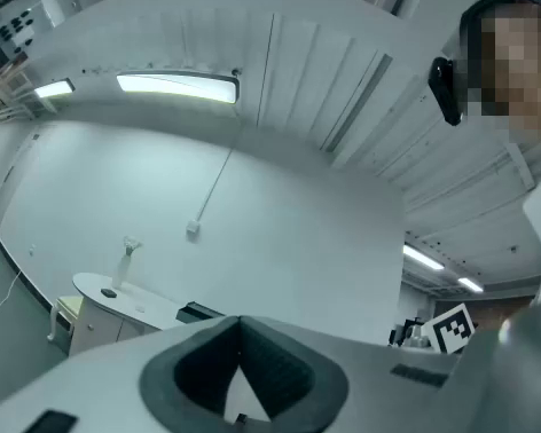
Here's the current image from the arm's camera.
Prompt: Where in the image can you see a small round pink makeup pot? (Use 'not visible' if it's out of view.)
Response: not visible

